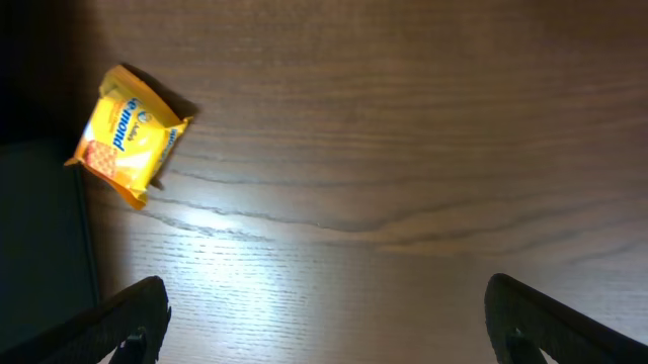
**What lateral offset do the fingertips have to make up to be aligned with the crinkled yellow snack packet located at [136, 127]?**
0.122m left.

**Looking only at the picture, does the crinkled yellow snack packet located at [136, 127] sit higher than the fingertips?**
Yes.

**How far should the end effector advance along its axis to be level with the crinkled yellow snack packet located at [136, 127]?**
Approximately 0.136m.

